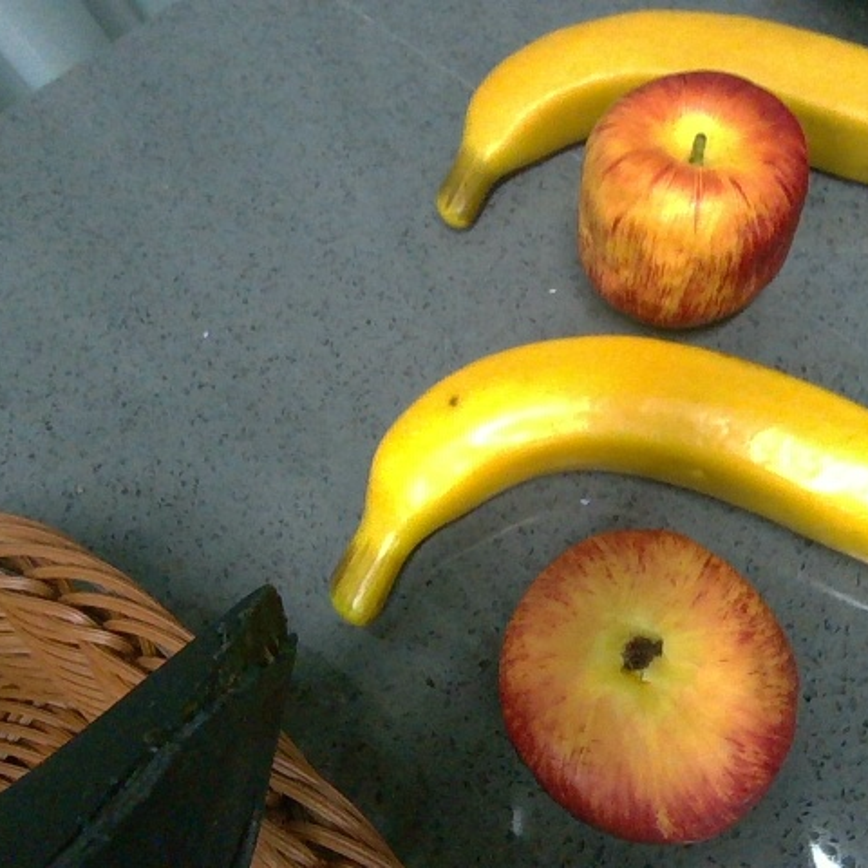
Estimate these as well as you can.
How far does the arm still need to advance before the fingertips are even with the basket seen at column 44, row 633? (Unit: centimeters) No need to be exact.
5 cm
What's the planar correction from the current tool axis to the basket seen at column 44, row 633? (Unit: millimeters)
122 mm left; 58 mm down
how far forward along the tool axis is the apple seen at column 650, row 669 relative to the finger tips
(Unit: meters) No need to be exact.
0.03 m
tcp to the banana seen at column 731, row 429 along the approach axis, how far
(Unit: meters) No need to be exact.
0.09 m
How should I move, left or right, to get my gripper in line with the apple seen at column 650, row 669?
Right
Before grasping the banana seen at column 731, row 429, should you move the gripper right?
Yes
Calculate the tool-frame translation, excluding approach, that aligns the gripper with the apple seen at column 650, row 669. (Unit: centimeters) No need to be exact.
2 cm right; 5 cm down
